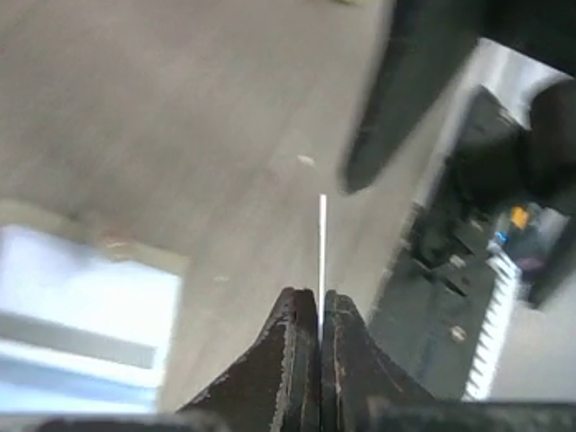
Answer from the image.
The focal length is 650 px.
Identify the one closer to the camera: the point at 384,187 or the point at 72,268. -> The point at 72,268.
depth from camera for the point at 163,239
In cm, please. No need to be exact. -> 37 cm.
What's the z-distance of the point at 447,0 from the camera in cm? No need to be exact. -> 17 cm.
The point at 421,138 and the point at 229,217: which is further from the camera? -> The point at 421,138.
